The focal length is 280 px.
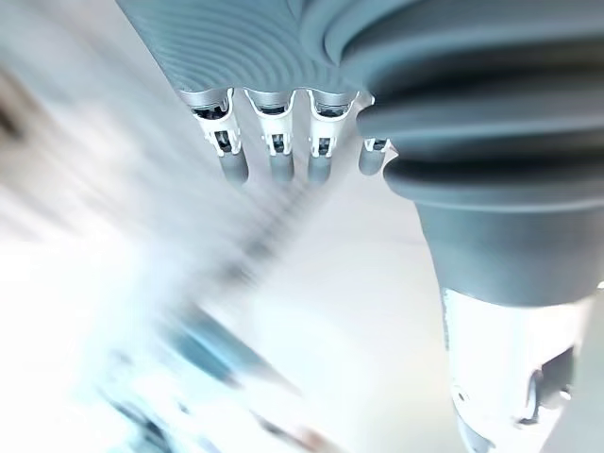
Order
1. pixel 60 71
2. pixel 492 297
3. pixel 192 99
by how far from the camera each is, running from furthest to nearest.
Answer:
1. pixel 60 71
2. pixel 192 99
3. pixel 492 297

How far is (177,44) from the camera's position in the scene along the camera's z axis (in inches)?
2.89

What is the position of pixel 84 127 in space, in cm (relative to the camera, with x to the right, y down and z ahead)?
(-20.0, -9.5, 25.3)

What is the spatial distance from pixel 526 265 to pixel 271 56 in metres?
0.079

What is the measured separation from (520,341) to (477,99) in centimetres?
6.3

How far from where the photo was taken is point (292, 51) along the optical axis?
0.226 ft

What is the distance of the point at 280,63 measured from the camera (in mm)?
73

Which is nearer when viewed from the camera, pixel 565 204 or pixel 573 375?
pixel 565 204

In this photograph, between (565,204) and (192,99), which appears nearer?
(565,204)

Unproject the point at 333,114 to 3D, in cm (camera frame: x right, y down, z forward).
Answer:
(1.1, -5.6, 13.3)

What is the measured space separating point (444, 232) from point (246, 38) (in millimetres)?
71

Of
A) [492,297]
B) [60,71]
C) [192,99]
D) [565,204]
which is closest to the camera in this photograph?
[565,204]

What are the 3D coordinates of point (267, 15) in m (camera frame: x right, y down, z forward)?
(-0.009, -0.046, 0.060)

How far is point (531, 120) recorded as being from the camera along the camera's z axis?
4.9 cm

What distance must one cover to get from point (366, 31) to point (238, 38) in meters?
0.031

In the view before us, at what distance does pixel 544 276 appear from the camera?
67 mm

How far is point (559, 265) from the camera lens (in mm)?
69

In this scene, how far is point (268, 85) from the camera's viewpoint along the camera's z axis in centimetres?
8.1

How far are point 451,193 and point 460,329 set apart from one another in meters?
0.053

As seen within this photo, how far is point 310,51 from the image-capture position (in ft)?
0.217

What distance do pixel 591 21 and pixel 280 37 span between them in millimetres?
56

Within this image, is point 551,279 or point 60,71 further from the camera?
point 60,71

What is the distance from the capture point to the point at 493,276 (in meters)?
0.072
